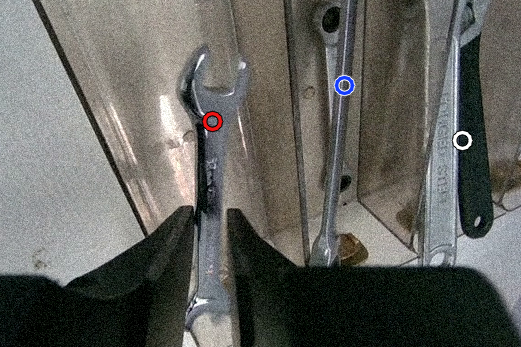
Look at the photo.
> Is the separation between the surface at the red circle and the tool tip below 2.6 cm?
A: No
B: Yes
A
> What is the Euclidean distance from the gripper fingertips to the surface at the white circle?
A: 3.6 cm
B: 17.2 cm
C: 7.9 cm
B
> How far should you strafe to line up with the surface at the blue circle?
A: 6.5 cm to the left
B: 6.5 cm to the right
B
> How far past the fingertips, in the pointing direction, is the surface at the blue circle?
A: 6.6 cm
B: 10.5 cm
A
